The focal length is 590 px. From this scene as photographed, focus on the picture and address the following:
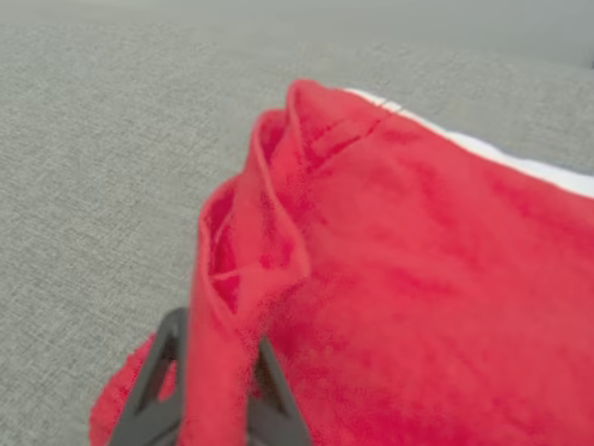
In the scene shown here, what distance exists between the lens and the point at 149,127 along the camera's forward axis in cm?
26.0

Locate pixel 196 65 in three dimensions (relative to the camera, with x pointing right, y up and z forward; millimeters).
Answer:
(-52, 80, 306)

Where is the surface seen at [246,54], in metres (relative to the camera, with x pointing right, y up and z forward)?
(-0.027, 0.086, 0.312)

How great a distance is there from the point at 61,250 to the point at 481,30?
476 millimetres

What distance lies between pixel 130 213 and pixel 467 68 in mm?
169

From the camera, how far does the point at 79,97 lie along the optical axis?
0.290m

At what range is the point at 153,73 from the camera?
303mm

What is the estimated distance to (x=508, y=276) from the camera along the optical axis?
156 millimetres

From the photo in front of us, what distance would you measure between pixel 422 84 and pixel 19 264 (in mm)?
186

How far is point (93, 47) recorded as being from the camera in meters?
0.337

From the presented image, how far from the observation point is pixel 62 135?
0.858 feet

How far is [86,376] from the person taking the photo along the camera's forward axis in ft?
0.532

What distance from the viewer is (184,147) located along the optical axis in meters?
0.245

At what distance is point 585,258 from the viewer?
0.163 m

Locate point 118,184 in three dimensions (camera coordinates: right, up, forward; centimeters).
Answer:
(-7.1, 1.6, 22.9)
